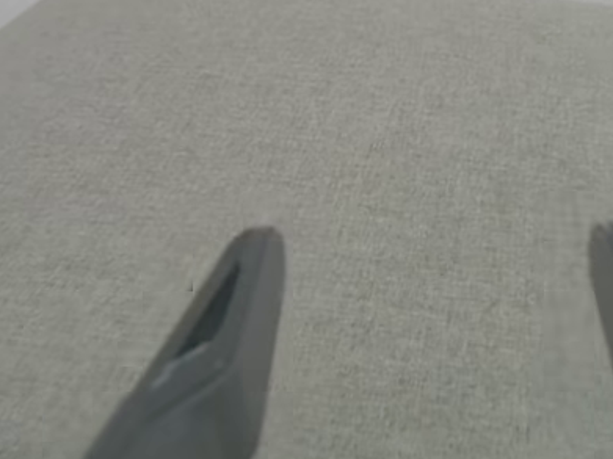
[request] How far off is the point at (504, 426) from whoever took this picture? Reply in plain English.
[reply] The estimated depth of the point at (504, 426) from the camera is 20.5 centimetres.
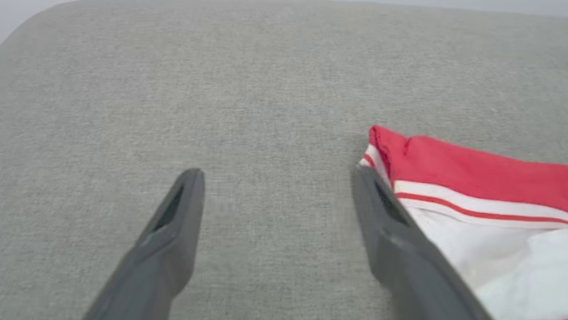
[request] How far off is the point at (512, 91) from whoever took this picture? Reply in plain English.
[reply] The estimated depth of the point at (512, 91) from the camera is 30.1 centimetres.
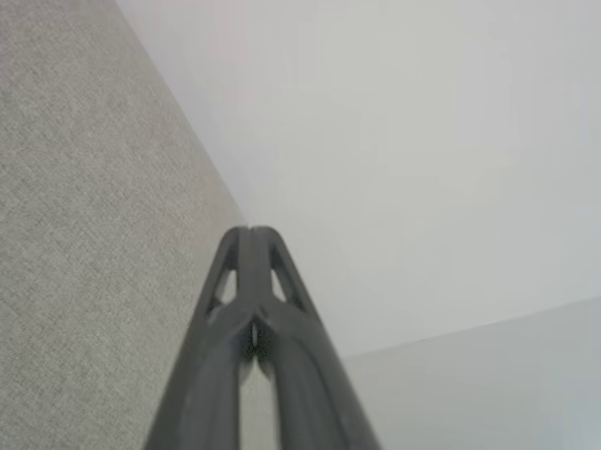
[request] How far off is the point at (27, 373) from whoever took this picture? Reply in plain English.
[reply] The estimated depth of the point at (27, 373) from the camera is 17.6 centimetres.
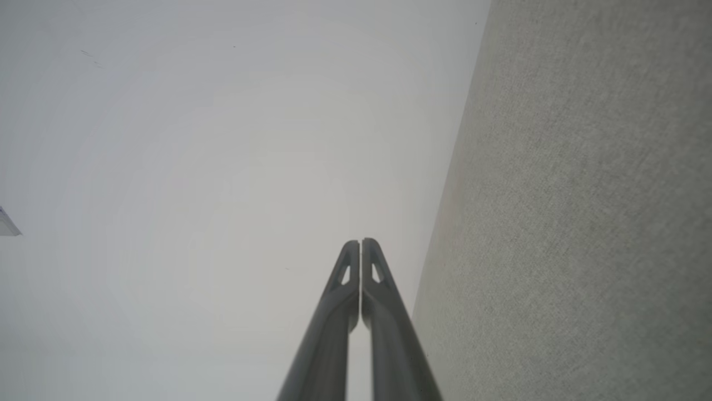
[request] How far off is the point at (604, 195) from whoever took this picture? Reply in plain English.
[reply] The estimated depth of the point at (604, 195) from the camera is 14.1 centimetres.
